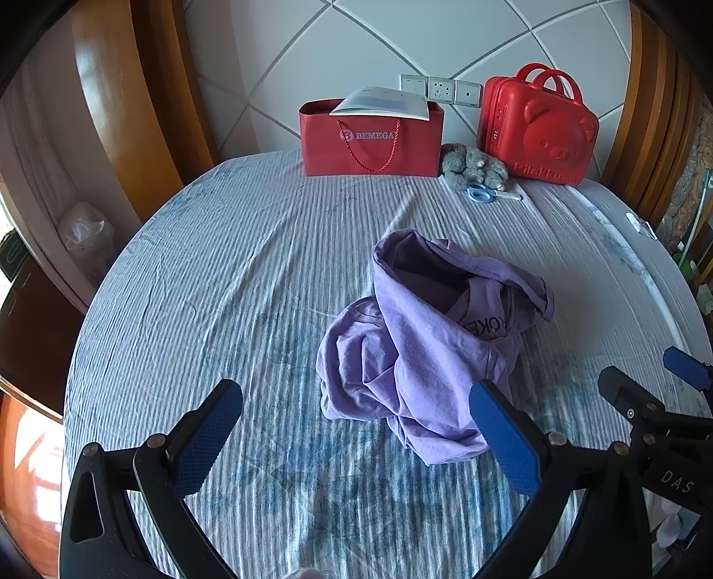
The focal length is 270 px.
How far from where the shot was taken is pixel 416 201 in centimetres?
44.8

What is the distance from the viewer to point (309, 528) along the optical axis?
0.183 meters

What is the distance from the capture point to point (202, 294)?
35.2 centimetres

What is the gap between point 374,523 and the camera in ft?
0.606

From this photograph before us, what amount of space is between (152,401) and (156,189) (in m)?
0.818

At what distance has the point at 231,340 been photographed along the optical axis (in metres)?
0.306

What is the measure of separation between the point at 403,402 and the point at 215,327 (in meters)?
0.246

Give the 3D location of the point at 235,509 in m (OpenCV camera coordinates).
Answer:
(-0.114, 0.200, 0.191)

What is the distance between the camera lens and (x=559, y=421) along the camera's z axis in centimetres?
21.7

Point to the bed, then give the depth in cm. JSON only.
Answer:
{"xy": [200, 276], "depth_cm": 37.5}

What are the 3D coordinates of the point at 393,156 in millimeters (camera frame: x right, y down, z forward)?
(76, -278, 466)

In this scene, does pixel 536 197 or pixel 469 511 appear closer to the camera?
pixel 469 511

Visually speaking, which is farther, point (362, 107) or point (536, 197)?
point (536, 197)

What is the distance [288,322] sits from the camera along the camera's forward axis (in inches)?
12.49

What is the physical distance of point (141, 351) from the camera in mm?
300

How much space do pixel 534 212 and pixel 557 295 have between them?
0.207 meters

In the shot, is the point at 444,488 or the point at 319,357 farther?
the point at 319,357

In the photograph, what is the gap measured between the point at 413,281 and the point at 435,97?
2.414 feet
